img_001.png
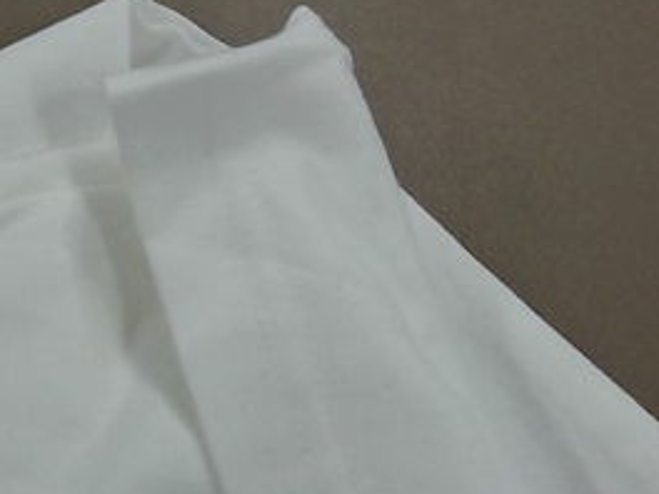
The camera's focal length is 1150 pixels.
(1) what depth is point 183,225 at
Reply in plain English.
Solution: The scene depth at point 183,225 is 24.4 cm.
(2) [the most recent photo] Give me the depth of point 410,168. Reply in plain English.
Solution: Looking through the camera, point 410,168 is about 25.8 cm away.
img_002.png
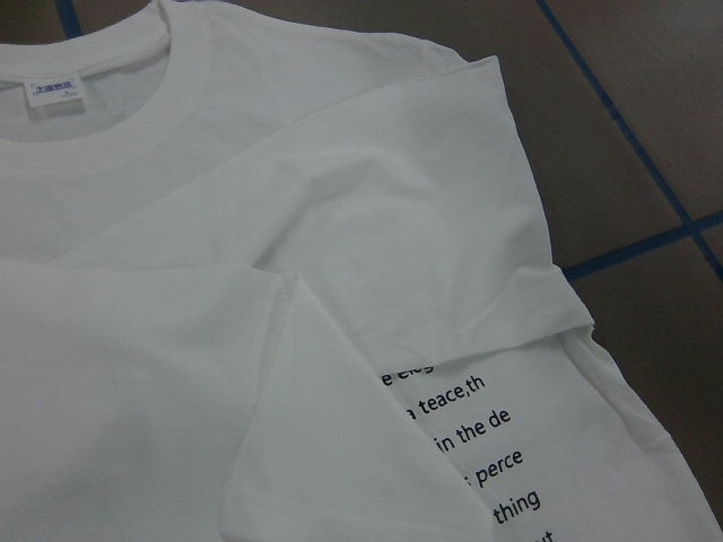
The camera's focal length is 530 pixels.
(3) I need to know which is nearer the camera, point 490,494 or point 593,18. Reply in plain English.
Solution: Looking at point 490,494 and point 593,18, what sits nearer the lens is point 490,494.
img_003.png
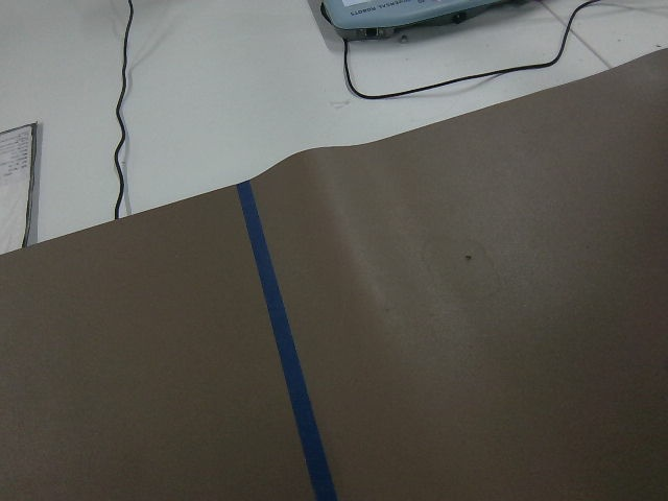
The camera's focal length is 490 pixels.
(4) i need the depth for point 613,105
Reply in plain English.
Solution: The z-distance from the camera to point 613,105 is 35.1 cm.
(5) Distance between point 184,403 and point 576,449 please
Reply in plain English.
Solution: As the crow flies, point 184,403 to point 576,449 is 20.2 cm.
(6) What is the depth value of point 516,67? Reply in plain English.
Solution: Point 516,67 appears at a camera distance of 54.6 cm.
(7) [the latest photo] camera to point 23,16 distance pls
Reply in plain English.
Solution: From where the picture was taken, point 23,16 is about 73.1 cm away.
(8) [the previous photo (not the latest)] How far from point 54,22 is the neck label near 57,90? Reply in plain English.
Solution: From the neck label near 57,90 to point 54,22 it is 5.7 cm.
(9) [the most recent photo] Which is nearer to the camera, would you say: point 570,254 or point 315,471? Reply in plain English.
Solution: Of point 570,254 and point 315,471, nearest the camera position is point 315,471.
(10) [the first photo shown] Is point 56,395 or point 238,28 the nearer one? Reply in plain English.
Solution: Between point 56,395 and point 238,28, the one more in the foreground is point 56,395.
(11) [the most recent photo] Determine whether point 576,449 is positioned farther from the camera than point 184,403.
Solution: No
